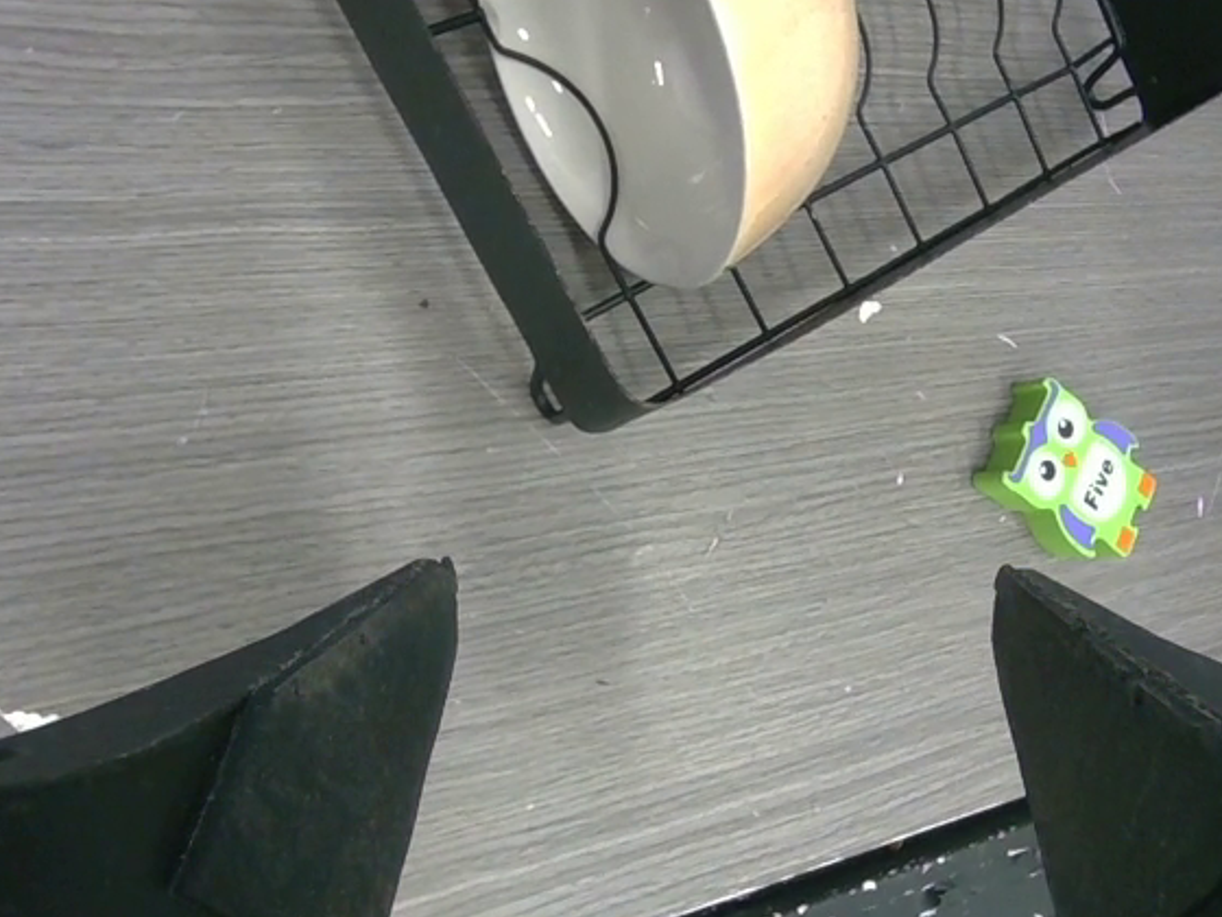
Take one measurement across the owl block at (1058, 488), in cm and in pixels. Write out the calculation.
True span ≈ 5.2 cm
Opposite edges: (1031, 528), (1105, 421)
Span in pixels = √((1105 − 1031)² + (528 − 421)²) = 130 px
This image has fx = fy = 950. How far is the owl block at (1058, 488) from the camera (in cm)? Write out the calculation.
Depth = focal length × true span / span in pixels = 950 × 5.2 / 130 = 38.0 cm
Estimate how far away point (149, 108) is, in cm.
25.2
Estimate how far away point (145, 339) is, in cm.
24.9
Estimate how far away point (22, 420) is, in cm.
23.6
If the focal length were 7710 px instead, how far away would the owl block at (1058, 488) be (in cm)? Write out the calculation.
Depth = focal length × true span / span in pixels = 7710 × 5.2 / 130 = 308.4 cm
